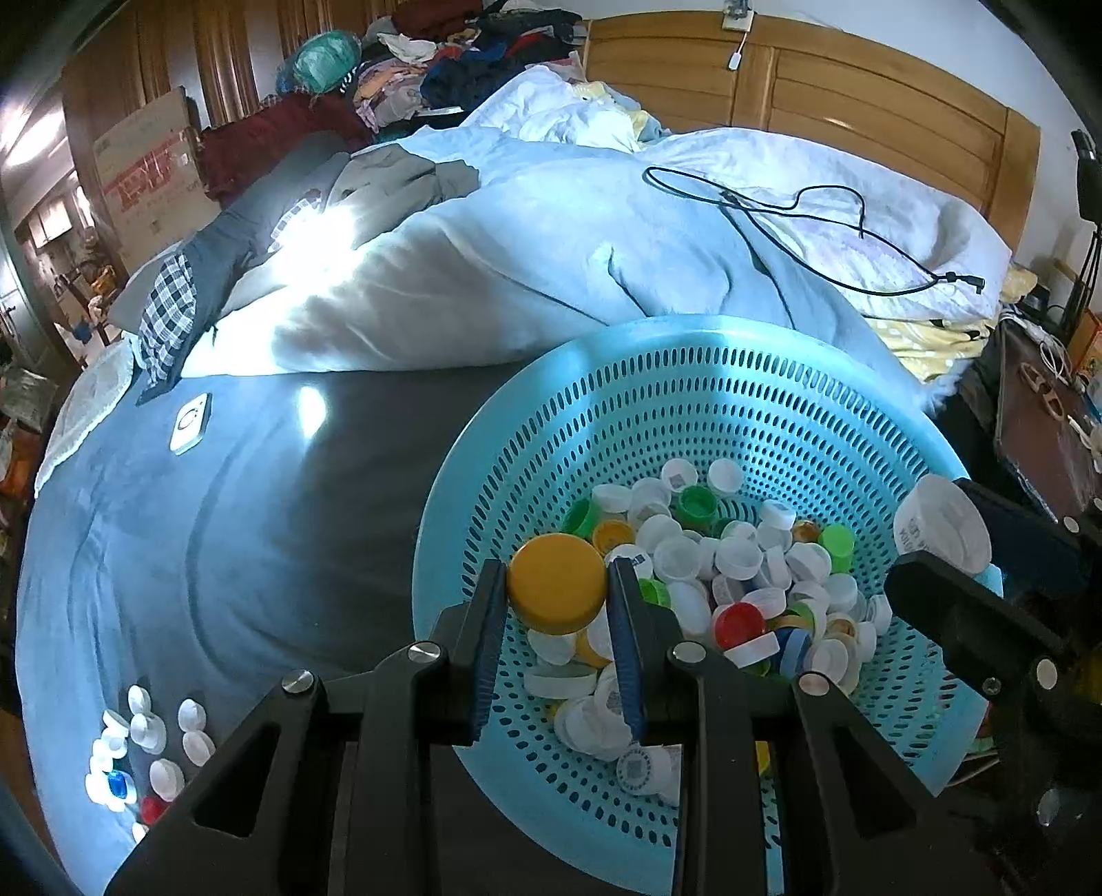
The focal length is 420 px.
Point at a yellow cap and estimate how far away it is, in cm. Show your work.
Location: (556, 586)
Opposite edges: (506, 583), (605, 583)
Size in pixels = 605 - 506 = 99 px
Actual size ≈ 2.7 cm
Distance from the camera = focal length · actual size / size in pixels = 420 · 2.7 / 99 = 11.5 cm
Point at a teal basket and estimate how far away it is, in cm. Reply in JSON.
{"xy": [625, 400], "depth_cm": 30.4}
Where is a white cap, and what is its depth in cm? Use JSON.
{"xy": [724, 474], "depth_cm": 31.5}
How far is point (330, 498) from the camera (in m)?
0.341
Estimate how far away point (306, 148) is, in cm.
64.9
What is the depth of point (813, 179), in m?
0.502
